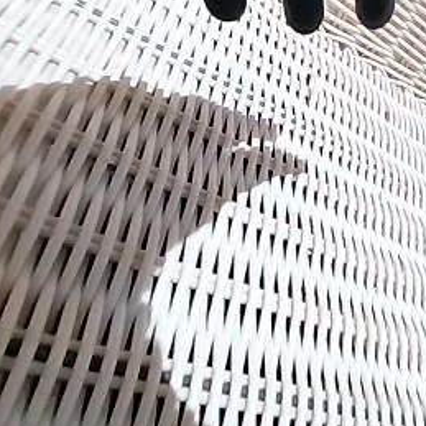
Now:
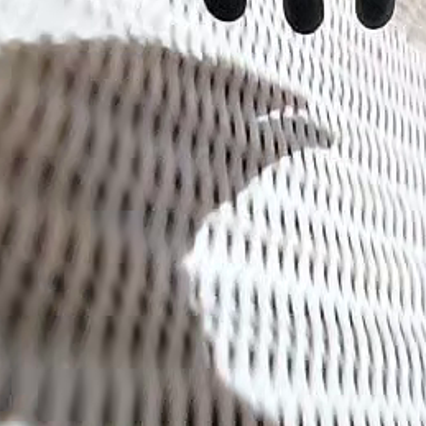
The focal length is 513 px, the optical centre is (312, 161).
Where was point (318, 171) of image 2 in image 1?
[314, 233]
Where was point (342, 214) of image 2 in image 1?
[335, 275]
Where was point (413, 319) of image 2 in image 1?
[399, 378]
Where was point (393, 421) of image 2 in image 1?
out of view
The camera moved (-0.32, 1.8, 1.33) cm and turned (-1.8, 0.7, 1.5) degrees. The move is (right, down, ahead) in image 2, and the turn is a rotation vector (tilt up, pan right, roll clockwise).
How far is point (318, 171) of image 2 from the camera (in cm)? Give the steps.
Match in image 1: (314, 233)
Lens distortion: small
With the camera's turn undone = (314, 233) rotated by (1.8, -0.7, -1.5) degrees = (309, 217)
Parallax in y = 217 - 171 = 46 px
Pixels from centre = 217 - 161 = 56 px
Depth = (focal length * move down - pixels from centre * move ahead) / parallax = (513 * 1.8 - 56 * 1.33) / 46 = (923.4 - 74.48) / 46 = 848.92 / 46 = 18.5 cm
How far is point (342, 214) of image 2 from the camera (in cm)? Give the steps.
Match in image 1: (335, 275)
Lens distortion: small
With the camera's turn undone = (335, 275) rotated by (1.8, -0.7, -1.5) degrees = (331, 258)
Parallax in y = 258 - 214 = 44 px
Pixels from centre = 258 - 161 = 97 px
Depth = (focal length * move down - pixels from centre * move ahead) / parallax = (513 * 1.8 - 97 * 1.33) / 44 = (923.4 - 129.01) / 44 = 794.39 / 44 = 18.1 cm
